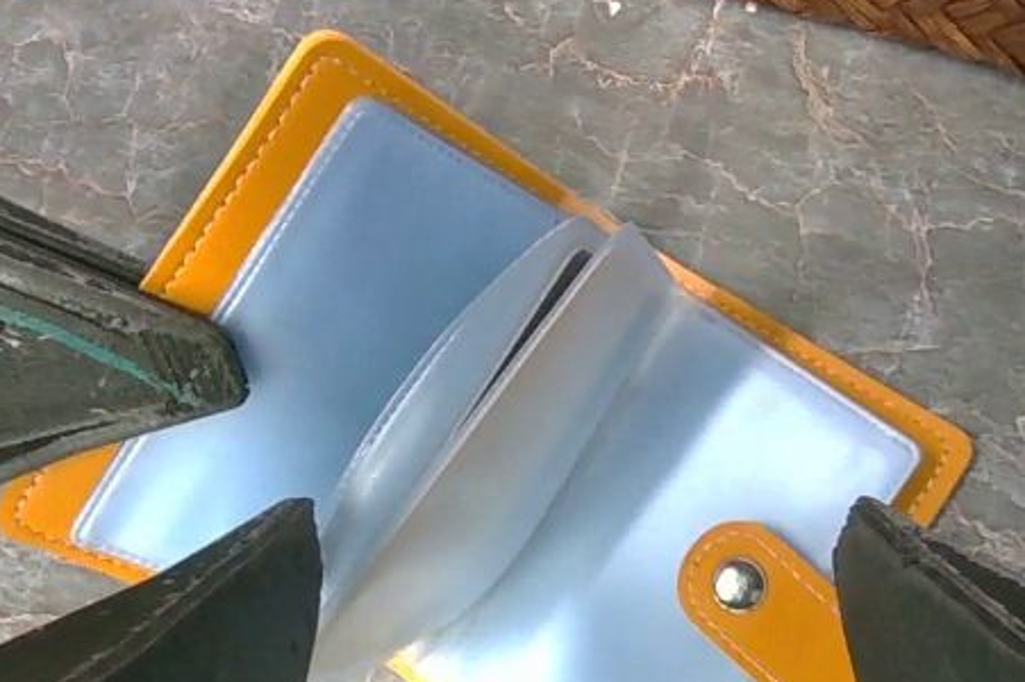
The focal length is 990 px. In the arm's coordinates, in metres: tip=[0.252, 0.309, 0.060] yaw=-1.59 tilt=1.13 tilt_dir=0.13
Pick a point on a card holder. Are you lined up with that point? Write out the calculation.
Card holder: at (562, 437)
Spot straight below the gripper: (623, 534)
Error right in the image ≈ -0.004 m
Error up in the image ≈ 0.014 m
Image right, in the arm's axes = (cos(yaw), sin(yaw)) = (cos(-1.59), sin(-1.59)) = (-0.019, -1.000)
Image up, in the arm's axes = (-sin(yaw), cos(yaw)) = (1.000, -0.019)
Move = error right × image right + error up × image up = -0.004 × (-0.019, -1.000) + 0.014 × (1.000, -0.019) = (0.014, 0.004) m
Target = tip + move = (0.252, 0.309) + (0.014, 0.004) = (0.266, 0.313) m
Distance to move = √(0.014² + 0.004²) = 0.015 m
Lined up (within 0.02 m)? 0.015 < 0.02, so yes
